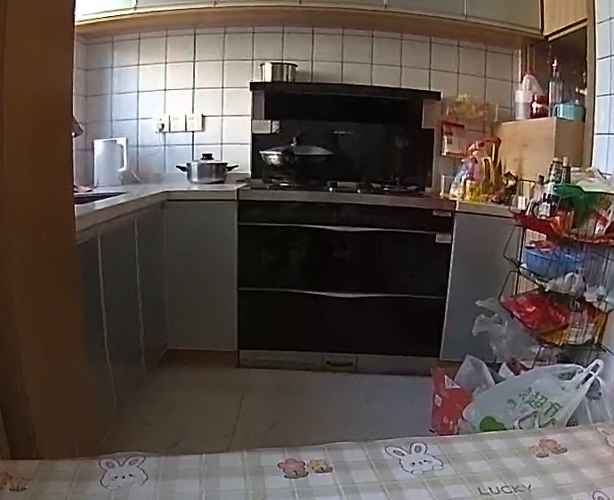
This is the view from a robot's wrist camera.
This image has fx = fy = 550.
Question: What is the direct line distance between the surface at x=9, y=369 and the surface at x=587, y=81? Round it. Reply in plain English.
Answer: The Euclidean distance from the surface at x=9, y=369 to the surface at x=587, y=81 measures 215 cm.

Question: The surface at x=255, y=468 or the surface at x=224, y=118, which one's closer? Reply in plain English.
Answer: When the surface at x=224, y=118 and the surface at x=255, y=468 are compared by distance to the camera, the closer is the surface at x=255, y=468.

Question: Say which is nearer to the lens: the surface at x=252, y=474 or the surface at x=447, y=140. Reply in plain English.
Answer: Depth-wise, of the surface at x=252, y=474 and the surface at x=447, y=140, the nearer is the surface at x=252, y=474.

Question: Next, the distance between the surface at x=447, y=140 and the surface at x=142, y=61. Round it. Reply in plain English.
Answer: The real-world distance between the surface at x=447, y=140 and the surface at x=142, y=61 is approximately 161 cm.

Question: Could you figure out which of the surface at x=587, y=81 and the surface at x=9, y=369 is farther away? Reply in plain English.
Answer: When the surface at x=587, y=81 and the surface at x=9, y=369 are compared by camera distance, the farther is the surface at x=587, y=81.

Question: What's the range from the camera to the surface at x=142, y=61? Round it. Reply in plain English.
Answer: Seen from the camera, the surface at x=142, y=61 lies at a depth of 272 cm.

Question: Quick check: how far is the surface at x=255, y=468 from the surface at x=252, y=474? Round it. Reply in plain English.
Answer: The segment joining the surface at x=255, y=468 and the surface at x=252, y=474 has a length of 2 cm.

